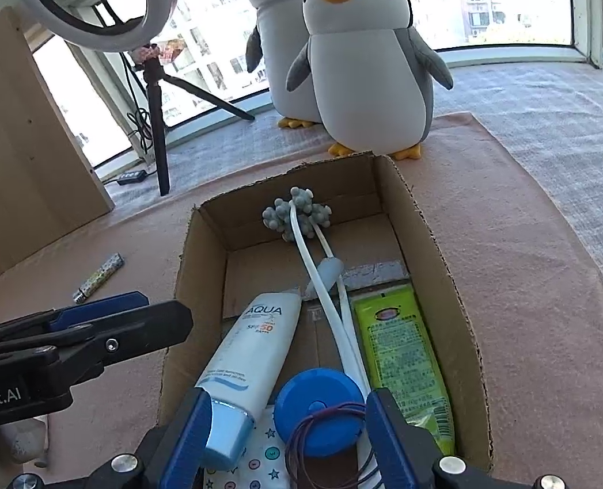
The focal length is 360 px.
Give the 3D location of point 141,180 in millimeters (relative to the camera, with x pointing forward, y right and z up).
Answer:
(550, -264, 116)

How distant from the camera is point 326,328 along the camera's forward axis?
252mm

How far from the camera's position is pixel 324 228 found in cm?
32.3

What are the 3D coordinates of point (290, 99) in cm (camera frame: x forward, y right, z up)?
(45.9, -1.3, 20.0)

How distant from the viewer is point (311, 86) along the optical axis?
42.2cm

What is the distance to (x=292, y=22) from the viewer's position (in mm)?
378

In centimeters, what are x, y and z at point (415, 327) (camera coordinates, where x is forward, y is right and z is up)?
(22.1, 7.5, -5.2)

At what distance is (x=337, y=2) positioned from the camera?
0.875 feet

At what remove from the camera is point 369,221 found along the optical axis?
0.312 metres

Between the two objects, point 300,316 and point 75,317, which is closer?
point 75,317

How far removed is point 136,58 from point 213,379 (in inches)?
16.96

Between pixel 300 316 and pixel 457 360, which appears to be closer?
pixel 457 360

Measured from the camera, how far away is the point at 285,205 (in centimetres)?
28.6

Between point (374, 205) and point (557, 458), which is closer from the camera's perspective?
point (557, 458)

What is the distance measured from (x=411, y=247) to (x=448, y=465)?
7.63 inches

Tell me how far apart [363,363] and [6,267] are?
0.743 m

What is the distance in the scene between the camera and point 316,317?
26.1 cm

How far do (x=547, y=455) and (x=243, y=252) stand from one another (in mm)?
299

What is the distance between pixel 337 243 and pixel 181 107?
0.449m

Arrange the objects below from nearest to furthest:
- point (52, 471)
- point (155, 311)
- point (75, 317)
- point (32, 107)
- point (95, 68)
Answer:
point (155, 311)
point (75, 317)
point (52, 471)
point (32, 107)
point (95, 68)

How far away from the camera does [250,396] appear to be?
174 millimetres

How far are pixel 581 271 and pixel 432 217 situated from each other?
0.142m

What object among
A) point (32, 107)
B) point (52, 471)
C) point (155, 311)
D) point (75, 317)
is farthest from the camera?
point (32, 107)
